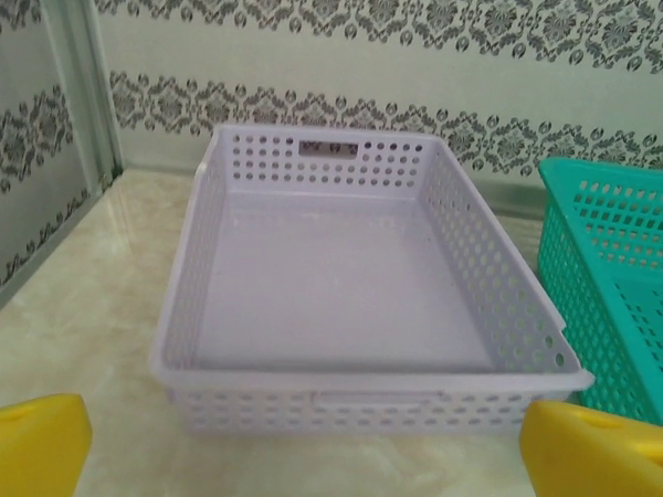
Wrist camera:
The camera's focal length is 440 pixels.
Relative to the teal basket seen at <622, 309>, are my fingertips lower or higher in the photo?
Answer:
Lower
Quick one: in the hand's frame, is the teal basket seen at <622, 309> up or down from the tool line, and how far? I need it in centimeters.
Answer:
Down by 6.6 cm
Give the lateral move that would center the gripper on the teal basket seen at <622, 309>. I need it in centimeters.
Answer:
Right by 18.9 cm
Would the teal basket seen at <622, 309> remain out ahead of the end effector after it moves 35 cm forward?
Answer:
No
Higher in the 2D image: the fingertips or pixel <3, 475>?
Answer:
The fingertips
